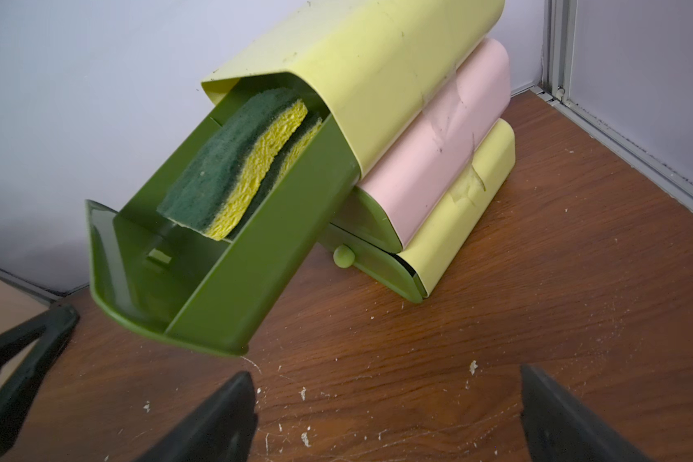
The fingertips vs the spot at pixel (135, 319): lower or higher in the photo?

lower

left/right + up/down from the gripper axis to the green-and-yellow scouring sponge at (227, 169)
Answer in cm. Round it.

10 cm to the left, 4 cm up

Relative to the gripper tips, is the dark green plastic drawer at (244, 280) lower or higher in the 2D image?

higher

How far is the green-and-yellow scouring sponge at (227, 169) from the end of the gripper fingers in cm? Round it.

about 16 cm

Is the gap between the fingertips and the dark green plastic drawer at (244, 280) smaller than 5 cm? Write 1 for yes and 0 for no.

0

